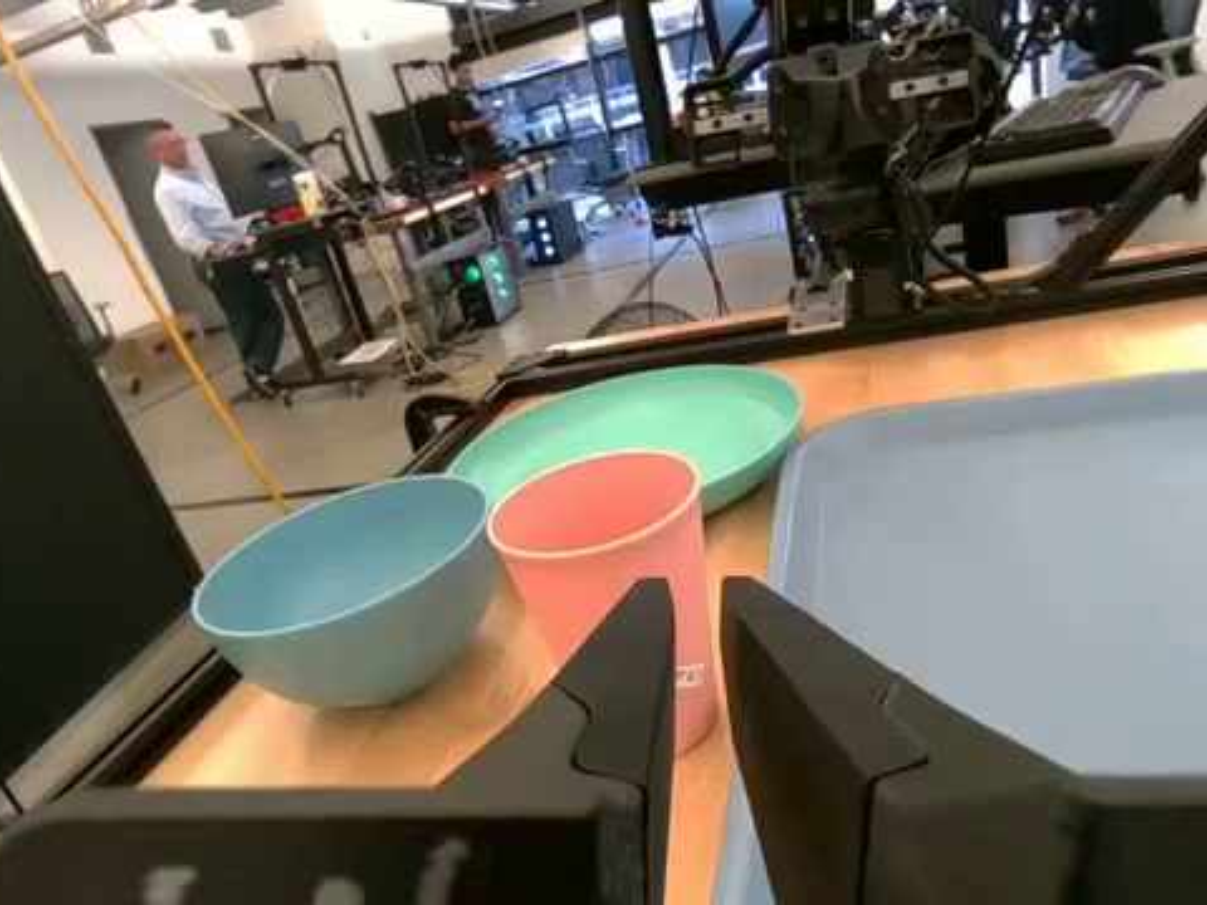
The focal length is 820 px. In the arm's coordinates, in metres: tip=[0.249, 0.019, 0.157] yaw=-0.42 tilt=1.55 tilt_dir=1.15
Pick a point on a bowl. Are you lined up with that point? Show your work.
Bowl: at (285, 602)
Spot straight below the gripper: below the image
Gap right in the image ~ -0.222 m
Gap up in the image ~ 0.287 m
Image right, in the arm's axes = (cos(yaw), sin(yaw)) = (cos(-0.42), sin(-0.42)) = (0.913, -0.408)
Image up, in the arm's axes = (-sin(yaw), cos(yaw)) = (0.408, 0.913)
Move = gap right * image right + gap up * image up = -0.222 * (0.913, -0.408) + 0.287 * (0.408, 0.913) = (-0.086, 0.353) m
New position = tip + move = (0.249, 0.019) + (-0.086, 0.353) = (0.163, 0.372) m
Length of the move = sqrt((-0.086)**2 + 0.353**2) = 0.363 m
Lined up (within 0.02 m)? 0.363 >= 0.02, so no
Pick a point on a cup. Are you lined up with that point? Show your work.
Cup: at (569, 561)
Spot straight below the gripper: below the image
Gap right in the image ~ -0.040 m
Gap up in the image ~ 0.146 m
Image right, in the arm's axes = (cos(yaw), sin(yaw)) = (cos(-0.42), sin(-0.42)) = (0.913, -0.408)
Image up, in the arm's axes = (-sin(yaw), cos(yaw)) = (0.408, 0.913)
Move = gap right * image right + gap up * image up = -0.040 * (0.913, -0.408) + 0.146 * (0.408, 0.913) = (0.023, 0.150) m
New position = tip + move = (0.249, 0.019) + (0.023, 0.150) = (0.272, 0.169) m
Length of the move = sqrt(0.023**2 + 0.150**2) = 0.152 m
Lined up (within 0.02 m)? 0.152 >= 0.02, so no
